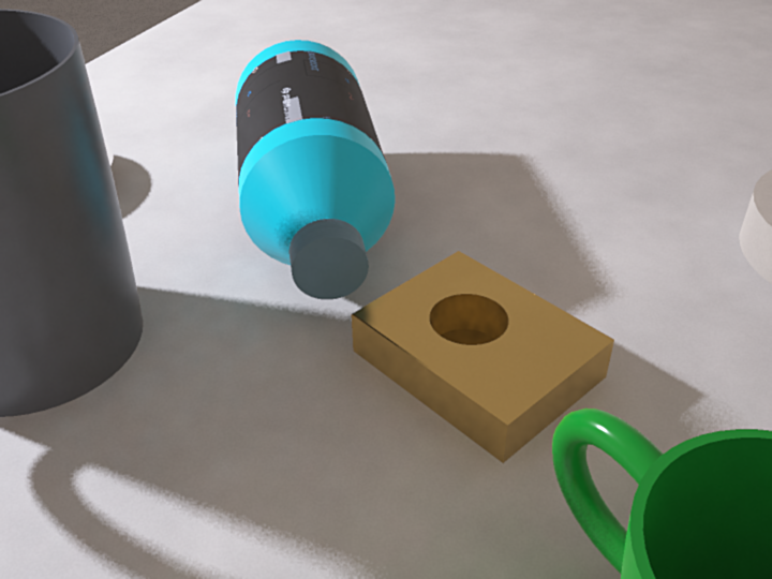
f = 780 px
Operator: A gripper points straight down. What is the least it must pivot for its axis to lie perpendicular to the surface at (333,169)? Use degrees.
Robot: 37
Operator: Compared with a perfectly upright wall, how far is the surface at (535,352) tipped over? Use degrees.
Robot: 90
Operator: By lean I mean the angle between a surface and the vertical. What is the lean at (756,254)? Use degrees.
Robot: 0
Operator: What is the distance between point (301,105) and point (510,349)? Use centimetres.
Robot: 14
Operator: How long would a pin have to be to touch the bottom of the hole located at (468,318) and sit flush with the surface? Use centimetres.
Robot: 2
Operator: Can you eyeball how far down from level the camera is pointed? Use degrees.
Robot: 38
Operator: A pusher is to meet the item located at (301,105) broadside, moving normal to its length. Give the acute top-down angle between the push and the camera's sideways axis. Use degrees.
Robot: 9
